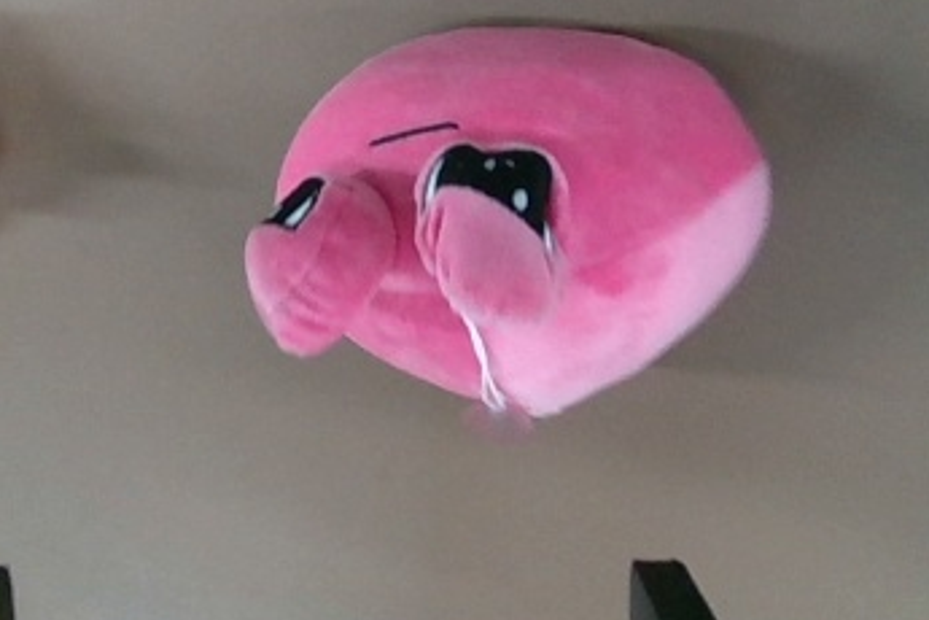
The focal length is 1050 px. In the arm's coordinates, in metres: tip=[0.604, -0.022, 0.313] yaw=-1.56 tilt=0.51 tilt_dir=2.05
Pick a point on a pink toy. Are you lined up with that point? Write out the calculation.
Pink toy: at (521, 208)
Spot straight below the gripper: (622, 209)
Gap right in the picture: about -0.020 m
Gap up in the picture: about 0.010 m
Picture right, in the arm's axes = (cos(yaw), sin(yaw)) = (cos(-1.56), sin(-1.56)) = (0.011, -1.000)
Picture up, in the arm's axes = (-sin(yaw), cos(yaw)) = (1.000, 0.011)
Move = gap right * picture right + gap up * picture up = -0.020 * (0.011, -1.000) + 0.010 * (1.000, 0.011) = (0.010, 0.020) m
Goal = tip + move = (0.604, -0.022) + (0.010, 0.020) = (0.614, -0.002) m
Distance to move = sqrt(0.010^2 + 0.020^2) = 0.022 m
Lined up (within 0.02 m)? 0.022 >= 0.02, so no
